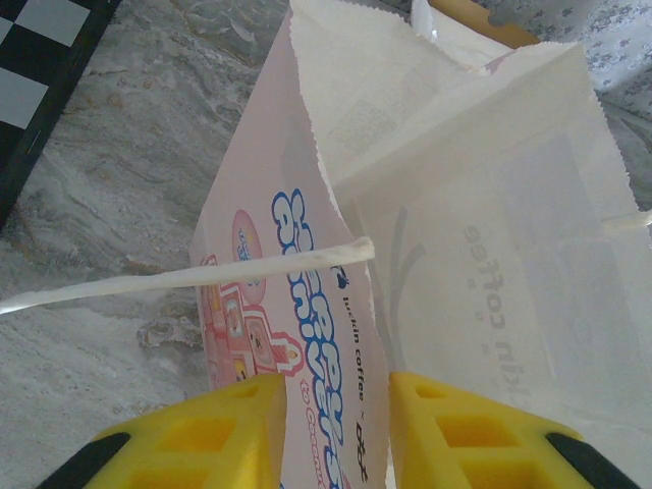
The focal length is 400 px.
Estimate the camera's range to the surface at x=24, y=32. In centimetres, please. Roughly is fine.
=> Approx. 31 cm.
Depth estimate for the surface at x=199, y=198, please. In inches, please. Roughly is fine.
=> Approx. 15 in.
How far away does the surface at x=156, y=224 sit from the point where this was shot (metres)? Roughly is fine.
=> Approx. 0.35 m.
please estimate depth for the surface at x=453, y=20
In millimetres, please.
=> Approx. 513 mm.
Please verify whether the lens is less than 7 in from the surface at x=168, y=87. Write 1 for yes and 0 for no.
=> 0
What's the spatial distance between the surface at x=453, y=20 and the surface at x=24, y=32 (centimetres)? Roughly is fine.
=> Approx. 46 cm.
